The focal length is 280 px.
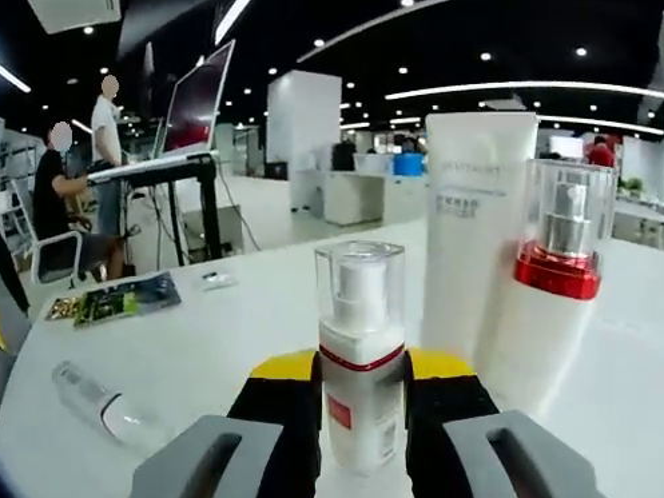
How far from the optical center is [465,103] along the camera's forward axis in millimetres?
4858

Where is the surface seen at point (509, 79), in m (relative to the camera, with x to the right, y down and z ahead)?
(2.973, -2.882, 3.470)

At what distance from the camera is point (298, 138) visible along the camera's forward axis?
430.4 cm

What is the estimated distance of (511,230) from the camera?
3.85 inches

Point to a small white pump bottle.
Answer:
[360,314]

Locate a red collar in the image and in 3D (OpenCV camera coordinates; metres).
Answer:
(561, 267), at (0.080, 0.008, 0.075)

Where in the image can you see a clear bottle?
(103, 410)

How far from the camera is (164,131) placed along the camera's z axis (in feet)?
2.20

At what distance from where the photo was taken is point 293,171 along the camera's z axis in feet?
14.61

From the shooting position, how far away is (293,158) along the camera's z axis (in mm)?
4344

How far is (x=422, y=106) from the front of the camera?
5005 millimetres

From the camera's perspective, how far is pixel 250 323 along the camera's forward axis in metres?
0.28

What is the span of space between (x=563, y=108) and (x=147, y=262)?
272.00 inches

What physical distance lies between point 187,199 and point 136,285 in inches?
57.89

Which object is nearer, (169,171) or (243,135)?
(169,171)

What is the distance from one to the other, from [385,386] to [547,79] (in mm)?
5315

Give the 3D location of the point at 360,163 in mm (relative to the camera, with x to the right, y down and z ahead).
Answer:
(343, -1075, 3436)

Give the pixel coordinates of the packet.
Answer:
[112, 301]

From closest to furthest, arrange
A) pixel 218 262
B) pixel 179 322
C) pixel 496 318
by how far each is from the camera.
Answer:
pixel 496 318 → pixel 179 322 → pixel 218 262

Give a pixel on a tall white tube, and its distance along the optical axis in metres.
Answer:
(478, 234), 0.109 metres

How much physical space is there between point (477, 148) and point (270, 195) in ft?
6.45

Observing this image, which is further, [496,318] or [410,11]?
[410,11]

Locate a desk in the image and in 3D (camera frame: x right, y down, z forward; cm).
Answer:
(152,167), at (-30.9, -13.0, 39.8)
